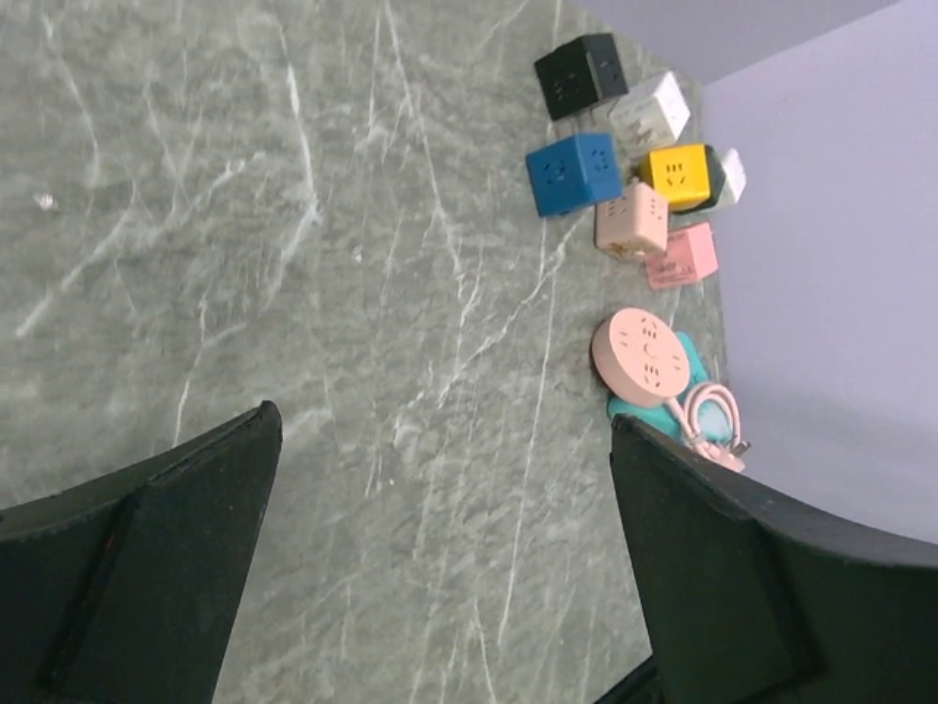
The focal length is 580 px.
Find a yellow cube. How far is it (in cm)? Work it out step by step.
Pixel: (676, 172)
Edge pixels: (670, 146), (679, 209)
Size in the image = √((679 - 670)² + (209 - 146)²) = 64 px
Physical size ≈ 6.7 cm
Distance from the camera = focal length · physical size / size in the image = 580 · 6.7 / 64 = 60.7 cm
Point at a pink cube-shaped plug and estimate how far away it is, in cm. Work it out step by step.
Pixel: (689, 260)
Edge pixels: (645, 264), (715, 249)
Size in the image = √((715 - 645)² + (264 - 249)²) = 72 px
Physical size ≈ 8.0 cm
Distance from the camera = focal length · physical size / size in the image = 580 · 8.0 / 72 = 64.4 cm
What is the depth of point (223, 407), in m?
0.33
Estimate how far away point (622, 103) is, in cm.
63.2
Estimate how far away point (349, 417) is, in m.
0.38
